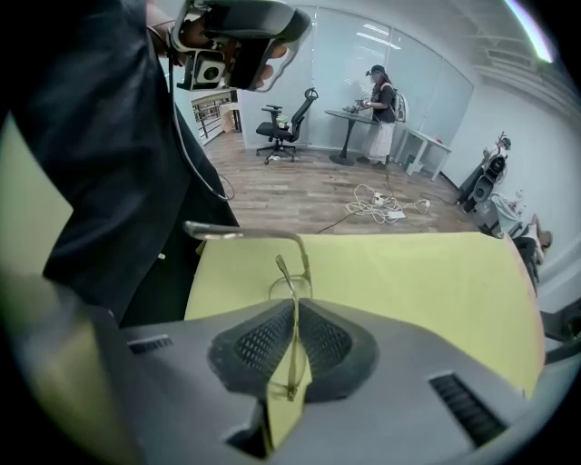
- camera proximity point [339, 145] vs point [311, 179]: point [311, 179]
- estimated depth of point [396, 294]: 0.16 m
- depth of point [309, 122]: 1.95 m
- lens-to-point [342, 192] distance: 1.54 m
- depth at point [264, 148]: 2.09 m
- 3D dist point [309, 122] to point [311, 179]: 1.20 m
- viewer distance to point [329, 153]: 2.19 m
